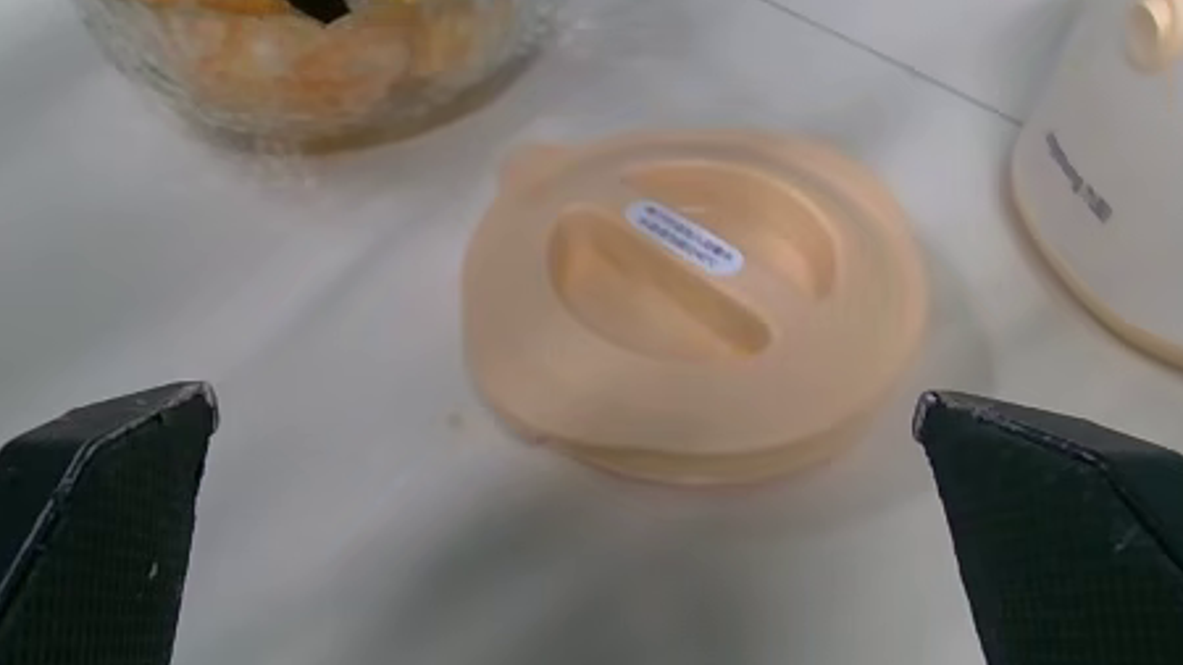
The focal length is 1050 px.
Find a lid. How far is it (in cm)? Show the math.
Pixel: (695, 306)
Endpoints: (463, 307), (926, 307)
Size in pixels = 926 - 463 = 463 px
Physical size ≈ 12.8 cm
Depth = focal length * physical size / size in pixels = 1050 * 12.8 / 463 = 29.0 cm
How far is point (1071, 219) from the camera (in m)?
0.30
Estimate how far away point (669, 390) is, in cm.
27.1
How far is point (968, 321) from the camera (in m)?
0.30
